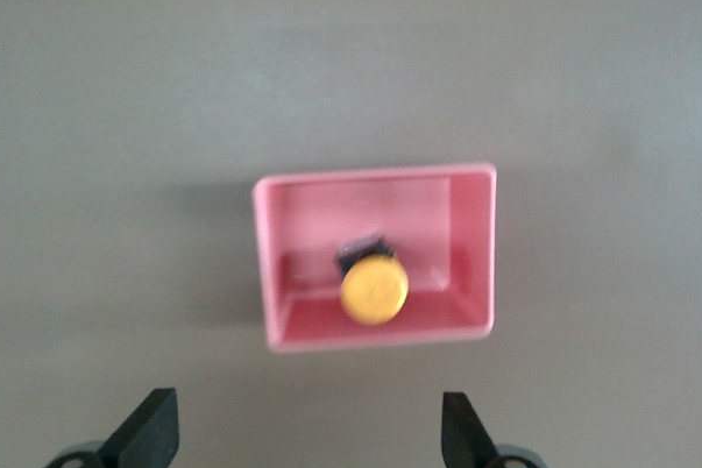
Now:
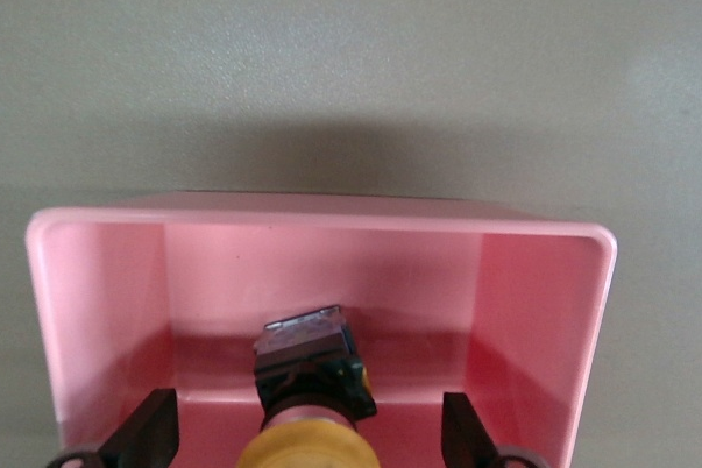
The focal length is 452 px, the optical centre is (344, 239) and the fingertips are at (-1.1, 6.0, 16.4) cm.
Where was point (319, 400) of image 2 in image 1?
[376, 255]
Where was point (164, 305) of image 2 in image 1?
[285, 241]
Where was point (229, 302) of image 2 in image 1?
[318, 236]
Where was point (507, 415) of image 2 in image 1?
[468, 280]
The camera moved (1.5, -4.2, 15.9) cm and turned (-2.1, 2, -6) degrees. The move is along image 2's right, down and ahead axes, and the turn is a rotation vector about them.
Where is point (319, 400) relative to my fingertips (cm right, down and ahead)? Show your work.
Match in image 1: (376, 255)
Lens distortion: small
Without the rotation = (376, 255) rotated by (2.1, -2, 6) degrees = (359, 241)
Disparity in y = 241 - 400 = -159 px
Pixels from centre = 241 - 239 = 2 px
Depth = (focal length * move down - pixels from centre * move ahead) / disparity = (452 * (-4.2) - 2 * 15.9) / (-159) = (-1898.4 - 31.8) / (-159) = -1930.2 / (-159) = 12.1 cm
Right of the camera = (x - centre x) * depth / focal length = (319 - 344) * 12.1 / 452 = -0.7 cm
Down from the camera = (y - centre y) * depth / focal length = (400 - 239) * 12.1 / 452 = 4.3 cm
Offset = (right, down, depth) - fingertips = (-0.7, 4.3, 12.1) - (-1.1, 6.0, 16.4) = (0.4, -1.7, -4.3) cm
Is that point where the fingertips would close? no
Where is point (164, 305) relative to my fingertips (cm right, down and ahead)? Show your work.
Match in image 1: (285, 241)
Lens distortion: small
Without the rotation = (285, 241) rotated by (2.1, -2, 6) degrees = (270, 217)
Disparity in x = 270 - 164 = 106 px
Pixels from centre = 270 - 344 = -74 px
Depth = (focal length * move right - pixels from centre * move ahead) / disparity = (452 * 1.5 - (-74) * 15.9) / 106 = (678 - (-1176.6)) / 106 = 1854.6 / 106 = 17.5 cm
Right of the camera = (x - centre x) * depth / focal length = (164 - 344) * 17.5 / 452 = -7.0 cm
Down from the camera = (y - centre y) * depth / focal length = (305 - 239) * 17.5 / 452 = 2.6 cm
Offset = (right, down, depth) - fingertips = (-7.0, 2.6, 17.5) - (-1.1, 6.0, 16.4) = (-5.9, -3.4, 1.1) cm
Is that point where the fingertips would close? no
